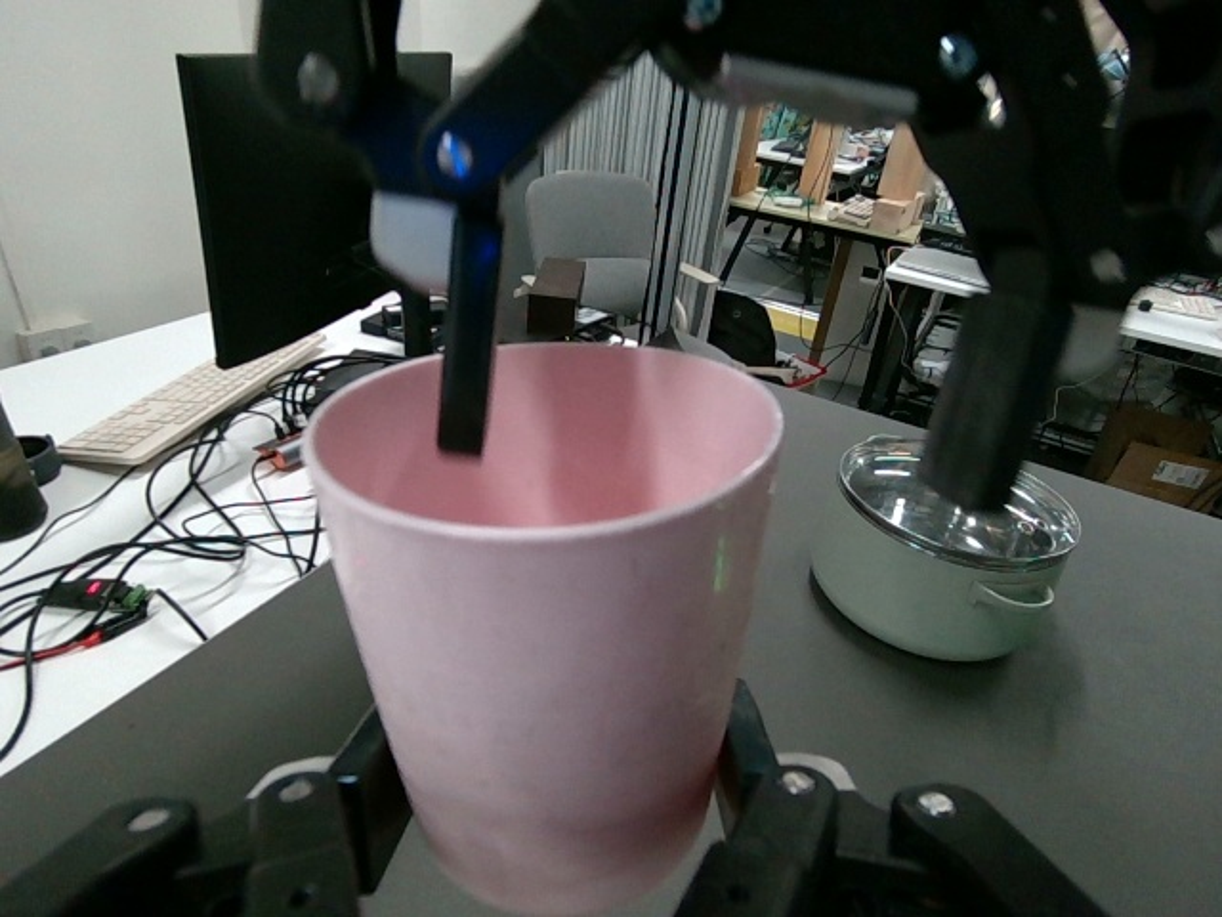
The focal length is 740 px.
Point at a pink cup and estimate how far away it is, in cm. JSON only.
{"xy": [556, 633], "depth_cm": 8.8}
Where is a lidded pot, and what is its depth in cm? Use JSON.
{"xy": [946, 554], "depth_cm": 67.2}
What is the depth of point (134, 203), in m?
2.138
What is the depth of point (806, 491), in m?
1.004
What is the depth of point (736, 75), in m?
0.108
